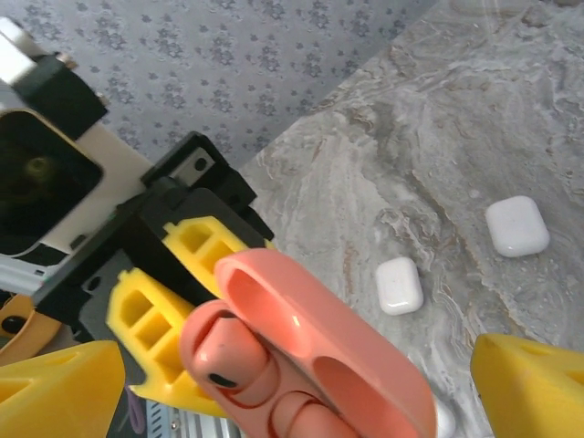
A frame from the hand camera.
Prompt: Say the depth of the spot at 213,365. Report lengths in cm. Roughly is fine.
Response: It's roughly 8 centimetres from the lens.

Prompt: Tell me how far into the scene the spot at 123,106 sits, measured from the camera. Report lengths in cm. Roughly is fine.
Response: About 61 centimetres.

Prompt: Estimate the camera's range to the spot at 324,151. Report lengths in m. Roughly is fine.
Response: It's about 0.57 metres away.

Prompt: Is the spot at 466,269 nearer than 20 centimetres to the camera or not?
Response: No

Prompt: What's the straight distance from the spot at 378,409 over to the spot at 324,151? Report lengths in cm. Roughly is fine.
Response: Around 52 centimetres, point to point.

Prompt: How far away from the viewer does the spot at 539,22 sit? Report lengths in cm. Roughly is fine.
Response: It's about 46 centimetres away.

